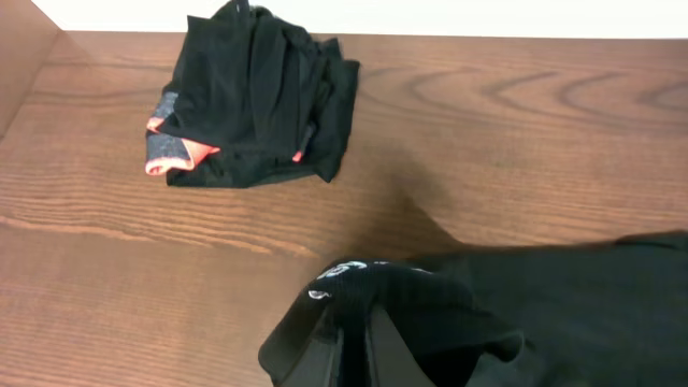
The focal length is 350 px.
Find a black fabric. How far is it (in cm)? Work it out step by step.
Pixel: (263, 84)
Endpoints: (166, 86), (351, 112)
Apparent size = sqrt((351 - 166)^2 + (112 - 86)^2) = 187 px
Real size: about 22.7 cm
Distance = focal length * real size / apparent size = 350 * 22.7 / 187 = 42.5 cm
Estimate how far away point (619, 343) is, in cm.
34.3
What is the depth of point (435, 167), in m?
0.448
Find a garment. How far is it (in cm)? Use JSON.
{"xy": [529, 316], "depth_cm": 36.0}
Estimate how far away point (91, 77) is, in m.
0.560
